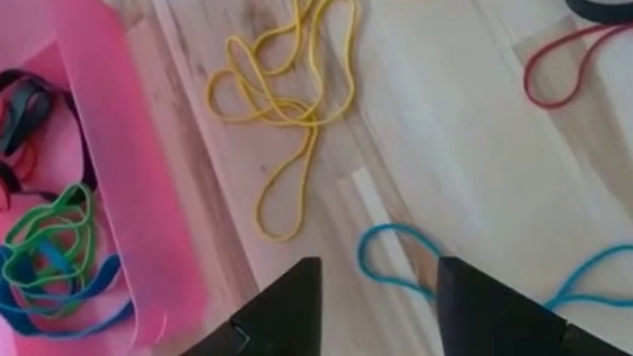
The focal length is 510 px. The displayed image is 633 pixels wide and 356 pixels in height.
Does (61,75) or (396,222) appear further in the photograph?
(61,75)

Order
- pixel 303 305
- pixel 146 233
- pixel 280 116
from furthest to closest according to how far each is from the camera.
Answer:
pixel 280 116, pixel 146 233, pixel 303 305

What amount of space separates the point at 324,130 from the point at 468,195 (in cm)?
9.0

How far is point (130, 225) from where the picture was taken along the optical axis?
270 mm

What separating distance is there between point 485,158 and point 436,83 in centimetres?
4.8

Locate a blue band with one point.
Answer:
(405,258)

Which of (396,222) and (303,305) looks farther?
(396,222)

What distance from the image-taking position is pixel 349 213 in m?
0.280

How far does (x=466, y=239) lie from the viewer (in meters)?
0.252

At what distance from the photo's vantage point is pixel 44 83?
14.90 inches

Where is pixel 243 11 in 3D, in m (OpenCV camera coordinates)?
(-0.046, -0.105, 0.326)

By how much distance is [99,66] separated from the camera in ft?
1.038

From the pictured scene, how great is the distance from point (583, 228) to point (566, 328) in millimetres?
183

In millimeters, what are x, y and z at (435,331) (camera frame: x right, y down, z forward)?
(61, 78, 252)

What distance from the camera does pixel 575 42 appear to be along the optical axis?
9.55 inches

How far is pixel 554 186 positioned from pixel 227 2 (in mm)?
228

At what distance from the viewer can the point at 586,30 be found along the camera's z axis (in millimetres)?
241

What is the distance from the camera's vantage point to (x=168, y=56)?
1.134 feet
